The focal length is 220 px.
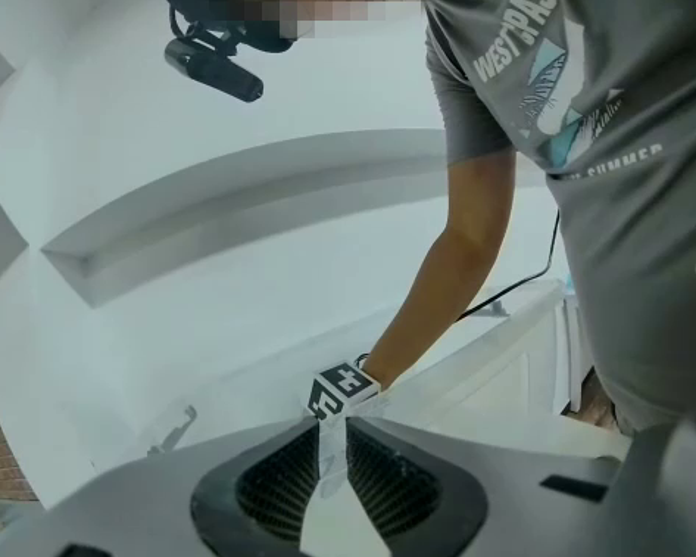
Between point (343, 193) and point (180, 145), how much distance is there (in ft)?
1.397

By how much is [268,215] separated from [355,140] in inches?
11.45

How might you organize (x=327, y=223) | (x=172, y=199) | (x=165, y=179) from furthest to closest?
(x=327, y=223) → (x=172, y=199) → (x=165, y=179)

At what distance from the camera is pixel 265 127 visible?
1.352 ft

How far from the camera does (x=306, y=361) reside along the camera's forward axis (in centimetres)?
53.5

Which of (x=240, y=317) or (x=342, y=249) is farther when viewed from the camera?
(x=342, y=249)

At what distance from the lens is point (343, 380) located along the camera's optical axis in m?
0.254

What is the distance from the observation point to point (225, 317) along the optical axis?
497 millimetres

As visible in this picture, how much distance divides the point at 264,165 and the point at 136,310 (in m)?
0.486

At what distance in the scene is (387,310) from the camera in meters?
0.624

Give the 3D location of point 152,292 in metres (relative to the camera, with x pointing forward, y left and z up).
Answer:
(0.447, 0.494, -0.024)

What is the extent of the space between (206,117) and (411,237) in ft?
2.026

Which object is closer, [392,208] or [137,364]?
[137,364]

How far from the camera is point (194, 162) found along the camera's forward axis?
36.7 cm

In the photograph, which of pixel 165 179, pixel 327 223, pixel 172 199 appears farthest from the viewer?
pixel 327 223

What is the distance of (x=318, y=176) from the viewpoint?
61.2cm

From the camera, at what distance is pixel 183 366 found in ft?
1.462

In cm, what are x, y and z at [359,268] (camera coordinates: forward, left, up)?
(61.6, -3.3, 2.7)

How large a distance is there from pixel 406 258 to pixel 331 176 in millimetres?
328

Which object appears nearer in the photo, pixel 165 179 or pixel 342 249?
pixel 165 179

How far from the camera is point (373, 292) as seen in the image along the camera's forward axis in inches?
24.32

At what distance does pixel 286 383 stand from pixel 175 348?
0.976 ft

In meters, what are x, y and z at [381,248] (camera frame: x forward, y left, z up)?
(0.644, -0.098, 0.088)
